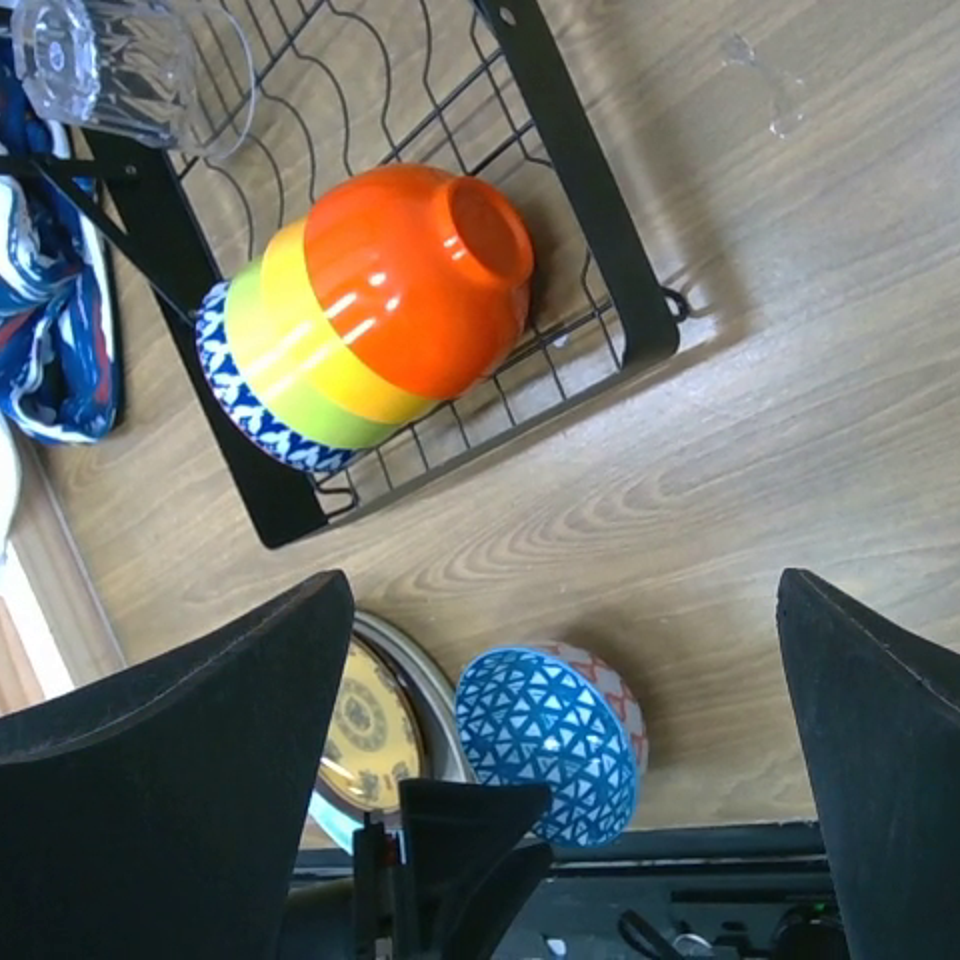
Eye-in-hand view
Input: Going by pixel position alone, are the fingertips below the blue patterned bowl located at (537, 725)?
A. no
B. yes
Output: A
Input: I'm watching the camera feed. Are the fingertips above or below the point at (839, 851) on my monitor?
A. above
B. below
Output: A
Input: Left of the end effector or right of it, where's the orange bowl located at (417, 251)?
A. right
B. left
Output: B
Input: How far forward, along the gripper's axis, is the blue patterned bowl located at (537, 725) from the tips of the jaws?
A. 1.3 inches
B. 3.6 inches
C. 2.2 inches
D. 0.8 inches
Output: B
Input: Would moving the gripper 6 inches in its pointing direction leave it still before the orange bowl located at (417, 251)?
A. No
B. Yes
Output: B
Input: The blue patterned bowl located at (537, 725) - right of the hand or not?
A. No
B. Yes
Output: A
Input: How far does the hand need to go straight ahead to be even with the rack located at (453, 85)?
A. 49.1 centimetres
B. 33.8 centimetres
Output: B
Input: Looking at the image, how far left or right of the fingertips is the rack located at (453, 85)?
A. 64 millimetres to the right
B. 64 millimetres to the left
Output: B
